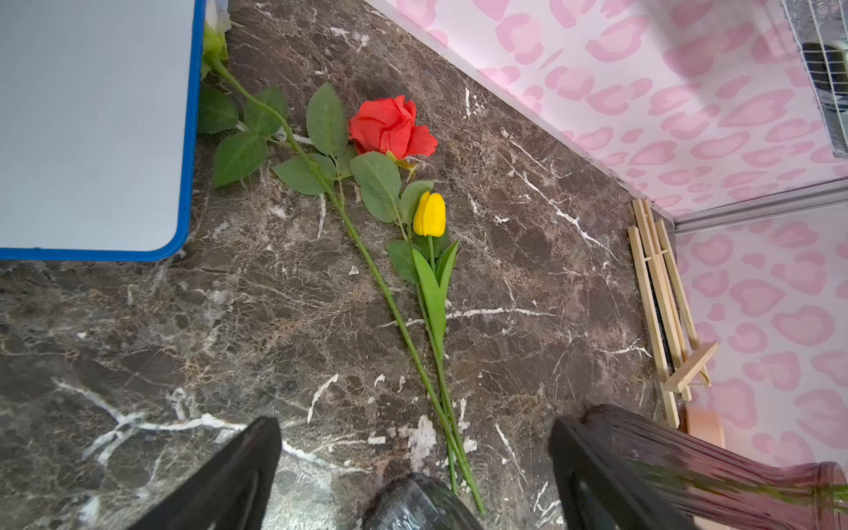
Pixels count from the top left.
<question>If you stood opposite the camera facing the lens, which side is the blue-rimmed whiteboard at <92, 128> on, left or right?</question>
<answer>right</answer>
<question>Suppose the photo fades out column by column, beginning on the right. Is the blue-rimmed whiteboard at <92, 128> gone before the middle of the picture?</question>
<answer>no</answer>
